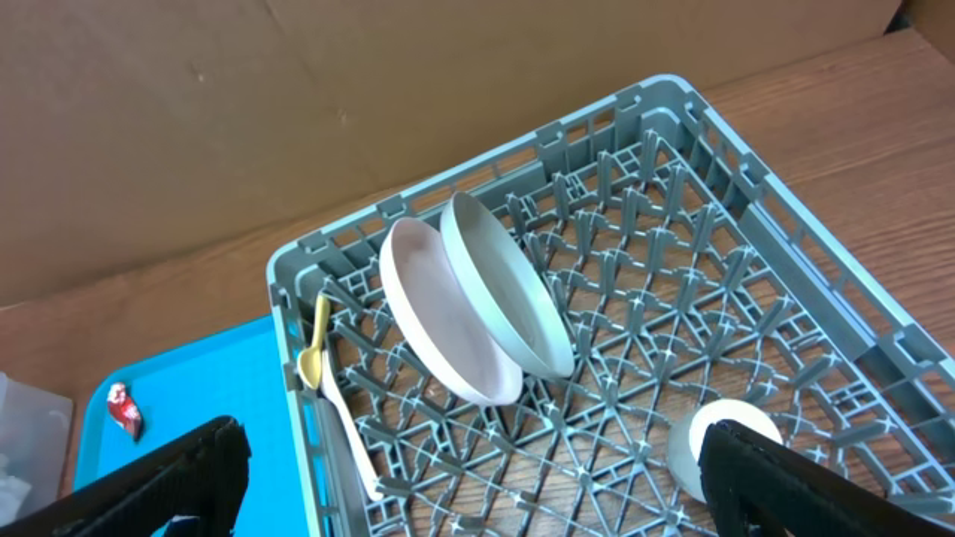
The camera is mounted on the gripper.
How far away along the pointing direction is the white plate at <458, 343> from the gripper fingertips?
10.2 in from the fingertips.
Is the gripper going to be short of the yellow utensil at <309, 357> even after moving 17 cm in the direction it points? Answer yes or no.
yes
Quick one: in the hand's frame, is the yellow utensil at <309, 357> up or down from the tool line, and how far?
Shift 8.3 in down.
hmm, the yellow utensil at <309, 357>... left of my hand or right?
Going by the photo, left.
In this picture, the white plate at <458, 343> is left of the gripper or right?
It's left for the white plate at <458, 343>.
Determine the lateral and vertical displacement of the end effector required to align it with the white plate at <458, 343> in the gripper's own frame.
Move the gripper 0.5 in left and 5.9 in down.
